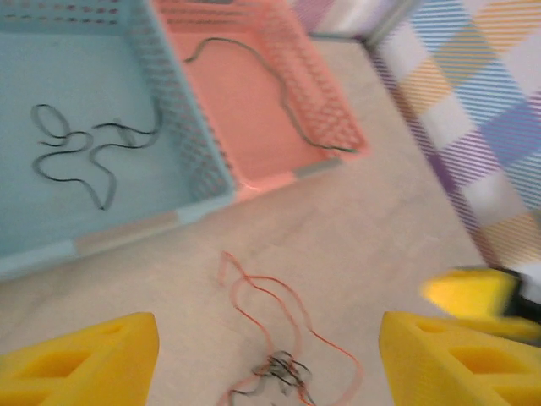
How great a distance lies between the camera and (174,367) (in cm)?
31.0

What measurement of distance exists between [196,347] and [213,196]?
15.1cm

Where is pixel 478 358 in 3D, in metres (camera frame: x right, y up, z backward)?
(0.046, -0.033, -0.071)

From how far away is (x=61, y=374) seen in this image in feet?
0.236

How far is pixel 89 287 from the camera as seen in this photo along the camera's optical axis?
0.304 meters

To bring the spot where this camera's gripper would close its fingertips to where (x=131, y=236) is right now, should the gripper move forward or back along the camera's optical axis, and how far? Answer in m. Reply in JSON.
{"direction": "forward", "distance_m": 0.166}

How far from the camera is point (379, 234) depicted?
503 mm

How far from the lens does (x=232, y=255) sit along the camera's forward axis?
0.382 metres

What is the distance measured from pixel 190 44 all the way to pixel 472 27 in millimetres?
507

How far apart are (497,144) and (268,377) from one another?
57.8 centimetres

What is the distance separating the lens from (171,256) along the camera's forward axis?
1.147 ft

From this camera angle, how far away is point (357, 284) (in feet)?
1.465

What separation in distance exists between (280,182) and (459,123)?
49.6 centimetres

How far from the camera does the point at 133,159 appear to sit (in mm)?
368

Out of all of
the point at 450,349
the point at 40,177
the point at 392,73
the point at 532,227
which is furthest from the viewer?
the point at 392,73

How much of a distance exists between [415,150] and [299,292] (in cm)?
40.0

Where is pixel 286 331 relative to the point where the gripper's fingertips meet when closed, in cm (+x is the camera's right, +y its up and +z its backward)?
(2.3, -10.8, -28.2)

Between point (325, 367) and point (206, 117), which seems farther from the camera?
point (325, 367)

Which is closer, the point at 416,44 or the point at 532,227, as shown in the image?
the point at 532,227

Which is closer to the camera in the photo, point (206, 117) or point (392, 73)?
point (206, 117)

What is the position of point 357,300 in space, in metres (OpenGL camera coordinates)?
(0.120, -0.127, -0.436)

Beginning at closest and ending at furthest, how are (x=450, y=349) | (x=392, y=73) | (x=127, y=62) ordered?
(x=450, y=349)
(x=127, y=62)
(x=392, y=73)

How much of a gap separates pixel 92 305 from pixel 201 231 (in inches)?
5.11

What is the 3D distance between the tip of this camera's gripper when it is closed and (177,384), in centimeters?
26.4

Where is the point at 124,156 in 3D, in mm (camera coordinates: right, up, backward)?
(-155, 53, -364)

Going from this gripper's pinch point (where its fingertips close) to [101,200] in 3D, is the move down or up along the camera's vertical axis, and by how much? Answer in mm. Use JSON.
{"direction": "up", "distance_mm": 39}

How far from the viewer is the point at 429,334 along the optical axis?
0.075 m
